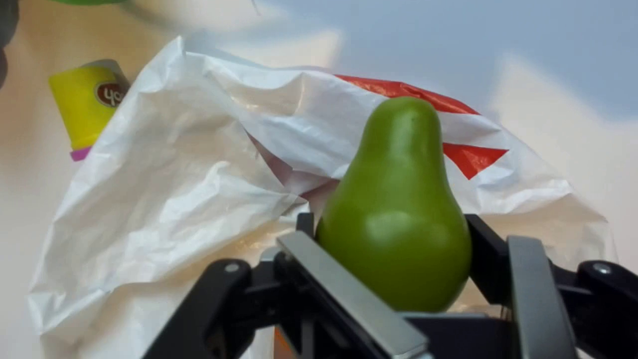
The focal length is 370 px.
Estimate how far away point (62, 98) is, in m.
0.235
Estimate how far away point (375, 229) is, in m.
0.129
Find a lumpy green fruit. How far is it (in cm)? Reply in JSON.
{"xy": [393, 232], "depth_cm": 12.7}
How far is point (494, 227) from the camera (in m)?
0.243
